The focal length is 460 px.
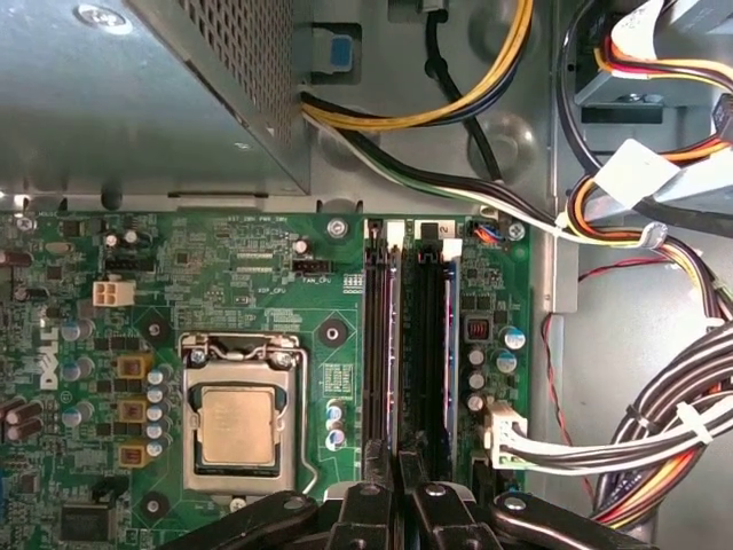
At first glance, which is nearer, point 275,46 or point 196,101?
point 196,101

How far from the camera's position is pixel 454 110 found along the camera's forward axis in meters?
0.15

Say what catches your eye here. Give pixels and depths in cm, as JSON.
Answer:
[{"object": "CPU socket", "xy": [241, 423], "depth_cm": 18.4}]

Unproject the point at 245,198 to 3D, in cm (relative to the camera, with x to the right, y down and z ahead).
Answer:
(-5.1, -3.5, 19.5)

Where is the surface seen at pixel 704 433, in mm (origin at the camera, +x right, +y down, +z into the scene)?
(96, 43, 127)

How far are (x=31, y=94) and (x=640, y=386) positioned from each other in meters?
0.23

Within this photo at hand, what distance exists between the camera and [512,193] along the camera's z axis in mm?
178

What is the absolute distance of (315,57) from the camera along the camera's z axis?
19.5 centimetres

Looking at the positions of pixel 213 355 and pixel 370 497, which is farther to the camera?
pixel 213 355

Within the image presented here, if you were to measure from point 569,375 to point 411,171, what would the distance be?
0.370ft

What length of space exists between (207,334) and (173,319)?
0.056ft

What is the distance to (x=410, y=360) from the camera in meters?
0.18

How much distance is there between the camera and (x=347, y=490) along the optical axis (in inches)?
4.14

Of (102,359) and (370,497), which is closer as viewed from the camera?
(370,497)

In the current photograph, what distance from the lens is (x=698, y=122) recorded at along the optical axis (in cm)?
18.7

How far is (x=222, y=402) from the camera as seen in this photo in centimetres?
18.4

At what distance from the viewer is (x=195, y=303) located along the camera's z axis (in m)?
0.19

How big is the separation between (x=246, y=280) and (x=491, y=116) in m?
0.13
